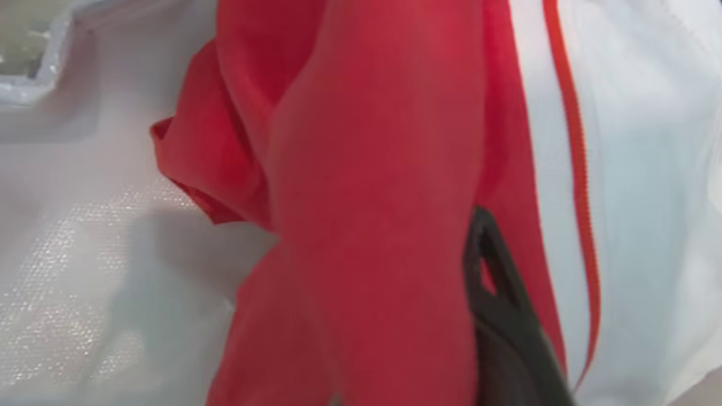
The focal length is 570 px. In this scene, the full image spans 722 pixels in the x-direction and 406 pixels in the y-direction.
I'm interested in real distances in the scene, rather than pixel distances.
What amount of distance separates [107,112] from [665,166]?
6.15 inches

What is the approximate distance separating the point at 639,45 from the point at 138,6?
0.13 metres

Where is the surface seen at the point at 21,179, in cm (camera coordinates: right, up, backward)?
(-9.4, 0.7, -16.7)

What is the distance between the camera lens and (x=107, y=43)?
0.15 m

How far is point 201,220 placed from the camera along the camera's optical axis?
19.8 cm

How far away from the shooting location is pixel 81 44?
0.15m

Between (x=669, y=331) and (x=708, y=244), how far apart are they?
28mm

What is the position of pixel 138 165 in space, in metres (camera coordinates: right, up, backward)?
(-0.070, 0.012, -0.188)

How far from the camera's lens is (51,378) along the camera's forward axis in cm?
18.4

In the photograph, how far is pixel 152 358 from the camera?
0.19m

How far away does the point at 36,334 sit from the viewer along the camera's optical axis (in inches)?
7.19

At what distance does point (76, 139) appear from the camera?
17.0cm

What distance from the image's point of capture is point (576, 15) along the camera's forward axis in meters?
0.13

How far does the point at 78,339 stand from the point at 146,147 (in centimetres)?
6.4

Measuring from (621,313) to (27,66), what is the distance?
0.16 m

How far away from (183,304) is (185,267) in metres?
0.01

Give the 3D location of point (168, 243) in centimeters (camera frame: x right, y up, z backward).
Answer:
(-6.3, -1.3, -19.7)

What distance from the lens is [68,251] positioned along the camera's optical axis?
18.5cm
